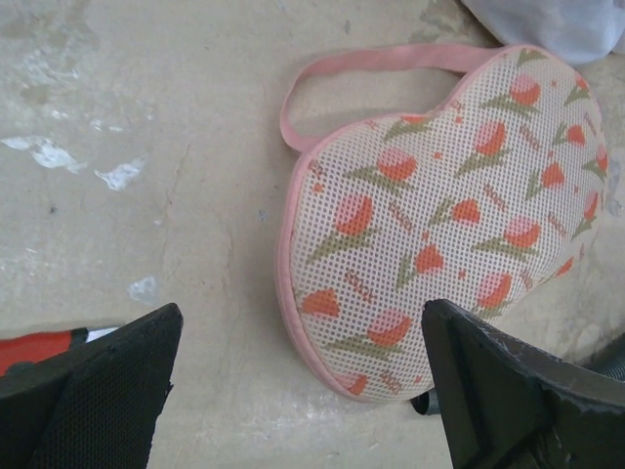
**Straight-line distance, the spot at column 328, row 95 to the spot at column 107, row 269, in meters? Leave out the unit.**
0.185

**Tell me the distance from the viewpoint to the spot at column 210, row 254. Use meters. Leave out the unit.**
0.266

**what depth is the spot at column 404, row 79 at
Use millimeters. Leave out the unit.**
324

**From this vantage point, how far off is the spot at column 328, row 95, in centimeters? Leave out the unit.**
30.1

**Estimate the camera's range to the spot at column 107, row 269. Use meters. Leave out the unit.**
0.246

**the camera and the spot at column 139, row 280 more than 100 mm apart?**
Yes

